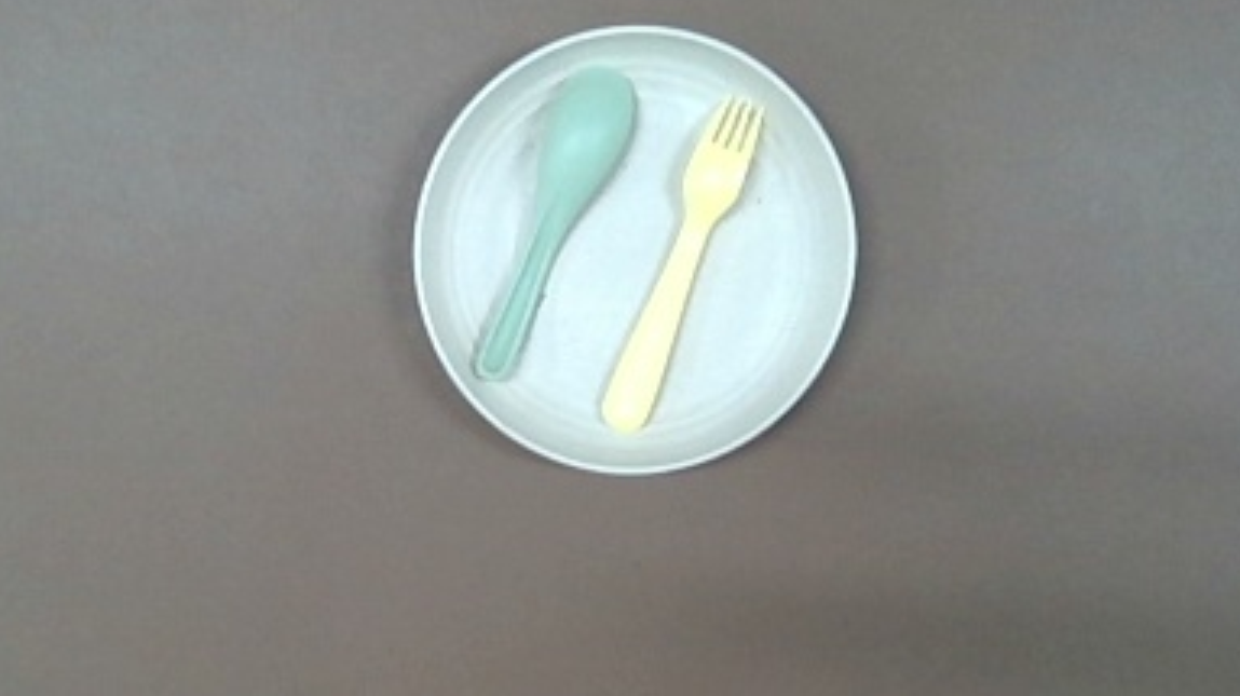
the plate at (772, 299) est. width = 20.0 cm
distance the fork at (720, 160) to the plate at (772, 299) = 6.9 cm
